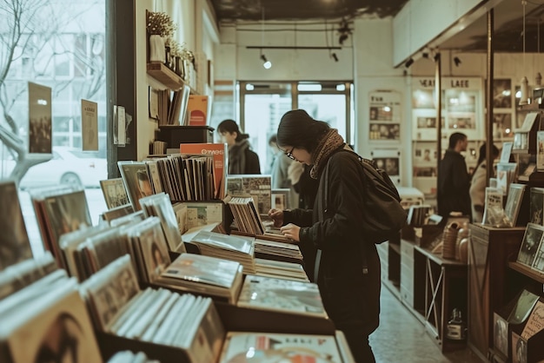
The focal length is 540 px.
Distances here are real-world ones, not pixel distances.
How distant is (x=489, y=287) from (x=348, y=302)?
1678 millimetres

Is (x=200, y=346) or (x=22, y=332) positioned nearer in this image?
(x=22, y=332)

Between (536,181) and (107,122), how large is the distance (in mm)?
2675

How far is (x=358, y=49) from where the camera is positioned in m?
8.48

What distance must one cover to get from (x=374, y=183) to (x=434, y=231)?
2.75m

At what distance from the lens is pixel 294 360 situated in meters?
1.16

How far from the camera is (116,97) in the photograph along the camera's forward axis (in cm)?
302

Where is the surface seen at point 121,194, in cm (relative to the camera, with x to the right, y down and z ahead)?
(-58, 5, 206)

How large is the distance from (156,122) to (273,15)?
5.05 meters

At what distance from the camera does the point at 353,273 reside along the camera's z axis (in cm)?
226

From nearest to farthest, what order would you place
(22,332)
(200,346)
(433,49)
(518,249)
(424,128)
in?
(22,332)
(200,346)
(518,249)
(433,49)
(424,128)

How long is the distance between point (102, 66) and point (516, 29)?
20.5 feet

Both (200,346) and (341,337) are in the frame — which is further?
(341,337)

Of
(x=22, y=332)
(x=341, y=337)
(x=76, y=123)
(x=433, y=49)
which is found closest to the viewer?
(x=22, y=332)

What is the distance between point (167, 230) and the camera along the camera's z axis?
1.59 m

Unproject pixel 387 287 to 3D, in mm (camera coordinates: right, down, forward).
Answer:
(1266, 1171, 5898)

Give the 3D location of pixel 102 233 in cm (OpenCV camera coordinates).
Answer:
(-38, 12, 121)

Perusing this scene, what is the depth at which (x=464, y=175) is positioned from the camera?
624 cm

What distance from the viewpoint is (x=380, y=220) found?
88.4 inches

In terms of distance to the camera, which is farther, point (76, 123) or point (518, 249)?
point (518, 249)

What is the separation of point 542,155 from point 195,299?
9.39 ft

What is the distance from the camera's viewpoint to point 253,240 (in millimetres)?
2295

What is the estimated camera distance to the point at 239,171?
495 cm
